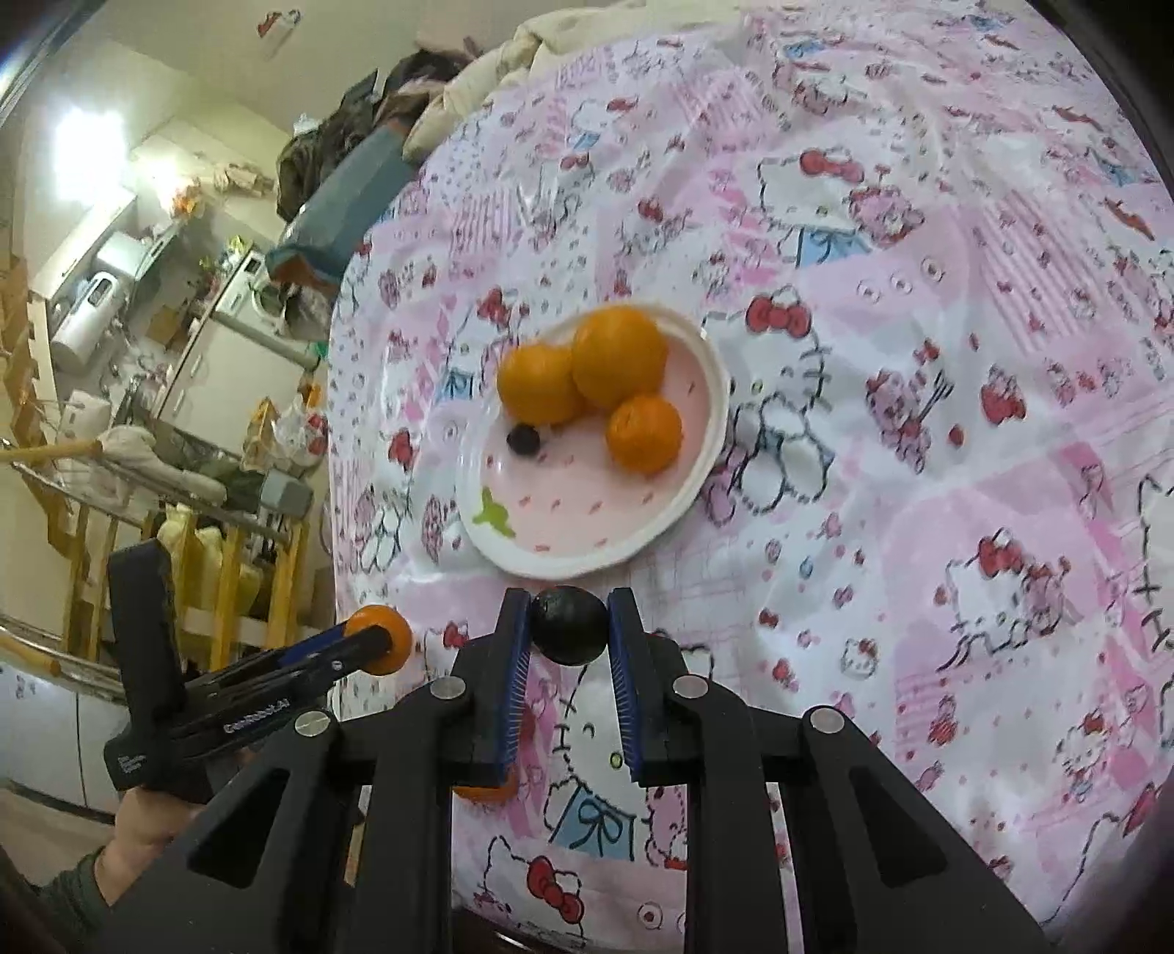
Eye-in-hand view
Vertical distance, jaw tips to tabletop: 10.6 cm.
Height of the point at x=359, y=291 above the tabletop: 5.8 cm.
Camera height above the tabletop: 21.6 cm.
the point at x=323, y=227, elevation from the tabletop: 14.3 cm.
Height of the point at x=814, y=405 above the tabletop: 0.0 cm.
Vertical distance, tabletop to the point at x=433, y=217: 3.3 cm.
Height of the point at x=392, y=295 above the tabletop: 2.4 cm.
